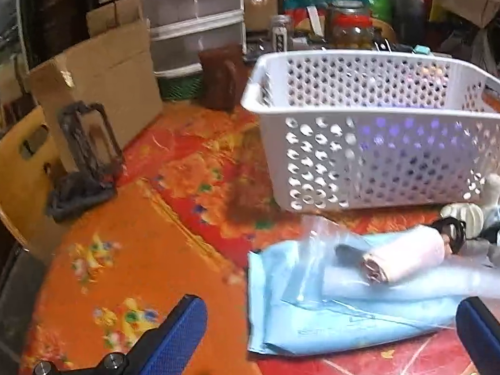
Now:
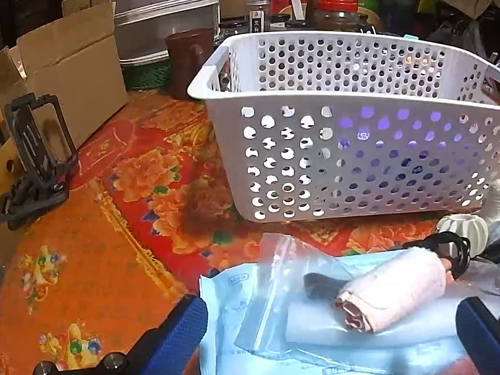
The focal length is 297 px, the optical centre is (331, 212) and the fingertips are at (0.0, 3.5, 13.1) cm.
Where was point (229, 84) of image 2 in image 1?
[267, 98]
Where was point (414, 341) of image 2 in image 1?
[421, 297]
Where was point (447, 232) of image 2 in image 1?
[449, 217]
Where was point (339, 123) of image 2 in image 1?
[360, 130]
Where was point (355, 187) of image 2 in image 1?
[373, 182]
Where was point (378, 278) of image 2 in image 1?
[391, 242]
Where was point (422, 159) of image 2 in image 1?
[427, 158]
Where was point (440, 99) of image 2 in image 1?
[441, 109]
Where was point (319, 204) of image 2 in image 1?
[345, 196]
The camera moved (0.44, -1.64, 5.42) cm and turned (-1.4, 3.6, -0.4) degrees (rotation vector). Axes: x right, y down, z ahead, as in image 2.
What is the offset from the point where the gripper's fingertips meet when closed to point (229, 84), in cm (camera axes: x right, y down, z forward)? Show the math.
Match in image 1: (267, 98)
Lens distortion: too large to triangulate
Estimated depth ≈ 25.0 cm
Right of the camera ≈ -9.6 cm
Down from the camera ≈ -12.1 cm
Offset = (right, down, depth) - fingertips = (-9.6, -12.1, 25.0) - (0.0, 3.5, 13.1) = (-9.6, -15.6, 11.9) cm
Between the fingers? no
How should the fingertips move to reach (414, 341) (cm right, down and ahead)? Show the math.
Match in image 1: (421, 297)
Lens distortion: too large to triangulate
Estimated depth ≈ 15.4 cm
Right of the camera ≈ 4.8 cm
Down from the camera ≈ 7.4 cm
Offset = (right, down, depth) - fingertips = (4.8, 7.4, 15.4) - (0.0, 3.5, 13.1) = (4.8, 3.9, 2.3) cm
Between the fingers? no
